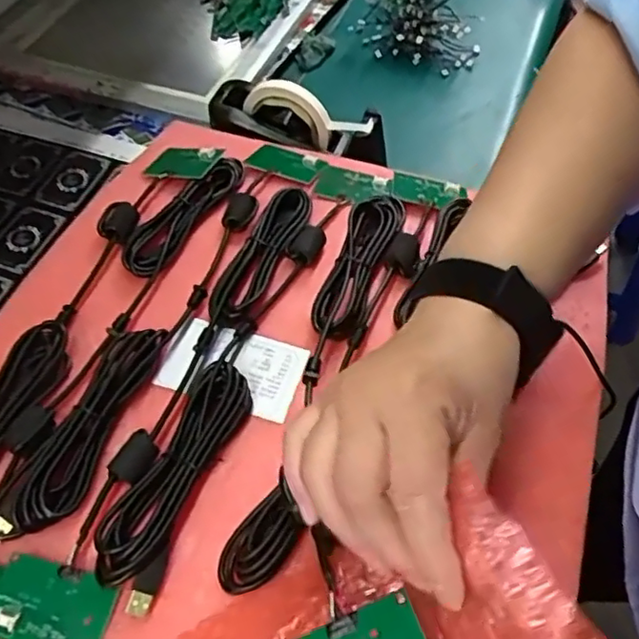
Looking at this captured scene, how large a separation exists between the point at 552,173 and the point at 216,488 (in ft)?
0.899

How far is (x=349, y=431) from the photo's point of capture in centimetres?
24.0

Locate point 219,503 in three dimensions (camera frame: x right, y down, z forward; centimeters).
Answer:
(-6.3, 11.6, 38.3)

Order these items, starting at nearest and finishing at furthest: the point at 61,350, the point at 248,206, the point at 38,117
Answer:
the point at 61,350 → the point at 248,206 → the point at 38,117

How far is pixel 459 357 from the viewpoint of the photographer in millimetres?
255

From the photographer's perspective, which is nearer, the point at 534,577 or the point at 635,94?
the point at 534,577

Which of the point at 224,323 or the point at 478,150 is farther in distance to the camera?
the point at 478,150

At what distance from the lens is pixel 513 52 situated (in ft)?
2.769

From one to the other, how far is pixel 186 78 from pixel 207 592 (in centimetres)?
73.4

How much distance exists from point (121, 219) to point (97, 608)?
286 mm

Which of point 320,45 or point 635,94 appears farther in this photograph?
point 320,45

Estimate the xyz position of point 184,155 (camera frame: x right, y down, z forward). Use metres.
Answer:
(-0.124, -0.150, 0.555)

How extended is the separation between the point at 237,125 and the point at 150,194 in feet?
0.518

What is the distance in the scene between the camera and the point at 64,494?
1.244 ft

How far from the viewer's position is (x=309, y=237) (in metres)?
0.483

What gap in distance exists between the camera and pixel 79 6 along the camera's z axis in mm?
878

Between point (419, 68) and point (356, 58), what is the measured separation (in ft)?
0.291

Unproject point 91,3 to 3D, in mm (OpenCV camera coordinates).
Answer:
(-335, -463, 886)

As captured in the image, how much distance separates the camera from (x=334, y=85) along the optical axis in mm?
830

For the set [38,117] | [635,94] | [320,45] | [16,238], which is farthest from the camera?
[320,45]

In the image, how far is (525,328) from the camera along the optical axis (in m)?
0.292

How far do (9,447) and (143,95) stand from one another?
498 millimetres

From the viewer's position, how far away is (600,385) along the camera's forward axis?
412 mm
